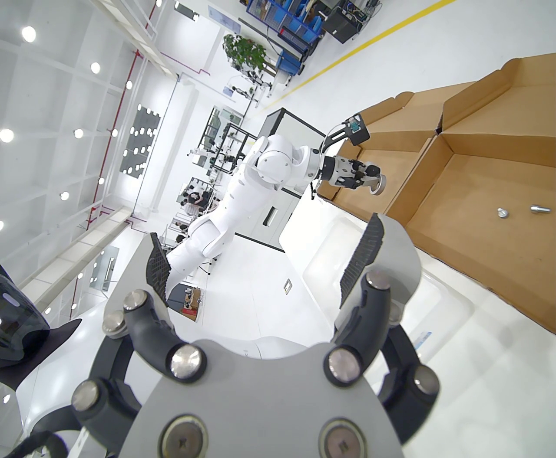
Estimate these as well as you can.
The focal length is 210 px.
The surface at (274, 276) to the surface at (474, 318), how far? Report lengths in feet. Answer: Around 9.0 ft.
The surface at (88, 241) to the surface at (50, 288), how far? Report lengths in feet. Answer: Around 4.5 ft.
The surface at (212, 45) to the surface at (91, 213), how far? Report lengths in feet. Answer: Around 17.4 ft.
